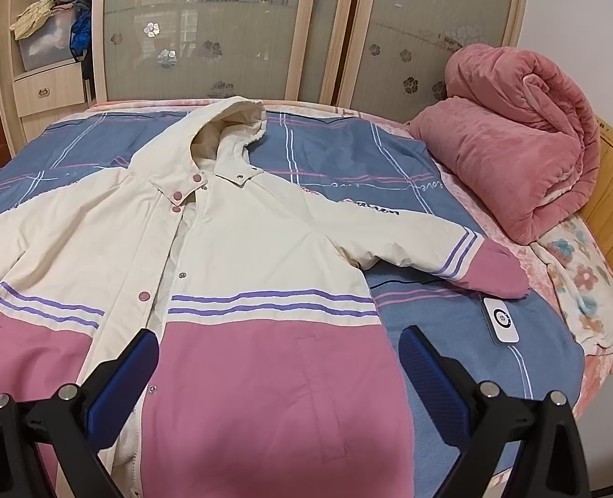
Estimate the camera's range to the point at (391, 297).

406 mm

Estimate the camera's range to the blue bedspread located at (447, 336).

377 mm

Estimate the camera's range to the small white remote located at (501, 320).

407 mm

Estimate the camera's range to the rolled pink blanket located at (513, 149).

587 mm

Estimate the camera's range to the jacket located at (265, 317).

319 mm

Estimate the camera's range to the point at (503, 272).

475 mm

